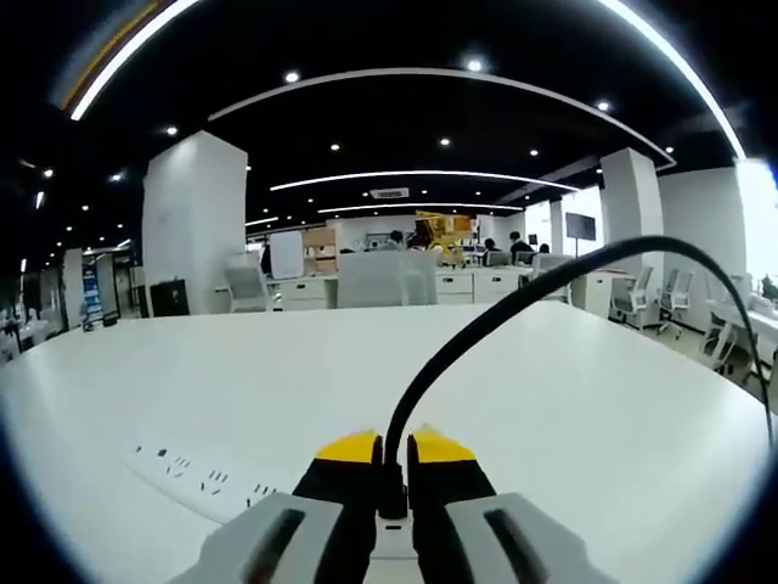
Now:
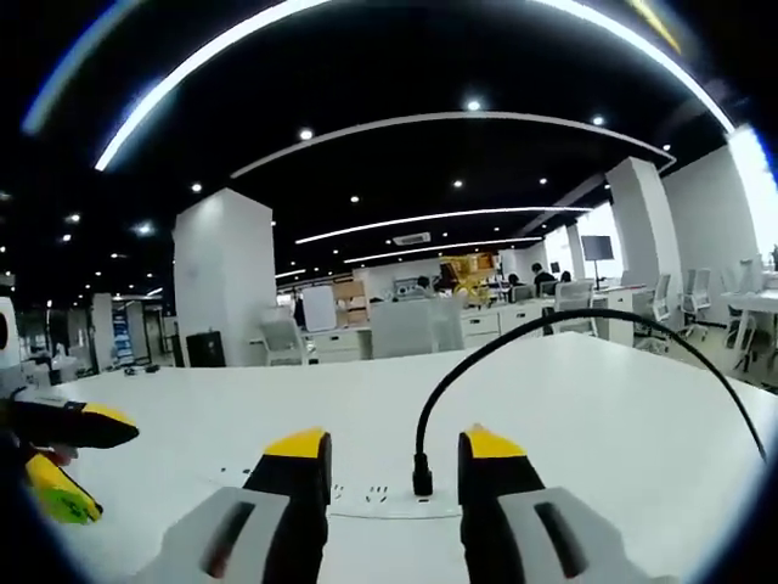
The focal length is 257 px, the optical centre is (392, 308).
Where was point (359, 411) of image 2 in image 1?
[311, 371]
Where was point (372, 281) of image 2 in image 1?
[345, 232]
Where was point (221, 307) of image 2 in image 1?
[189, 254]
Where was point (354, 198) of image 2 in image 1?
[334, 146]
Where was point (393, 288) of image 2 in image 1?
[365, 241]
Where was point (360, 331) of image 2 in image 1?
[327, 280]
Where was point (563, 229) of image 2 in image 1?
[546, 203]
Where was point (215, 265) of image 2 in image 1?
[184, 210]
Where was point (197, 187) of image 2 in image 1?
[172, 131]
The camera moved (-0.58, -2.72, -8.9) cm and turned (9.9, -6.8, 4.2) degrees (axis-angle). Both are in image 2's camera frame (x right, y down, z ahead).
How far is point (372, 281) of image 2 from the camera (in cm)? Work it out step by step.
Same point in image 1: (345, 232)
Lens distortion: small
With the camera's turn undone = (345, 232) rotated by (-9.9, 6.8, -4.2) degrees = (374, 281)
Disparity in x = 374 − 372 = 2 px, too small to triangulate
Depth by eye ≈ 563.3 cm
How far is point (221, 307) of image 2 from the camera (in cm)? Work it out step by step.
Same point in image 1: (189, 254)
Lens distortion: too large to triangulate
Depth by eye ≈ 227.9 cm
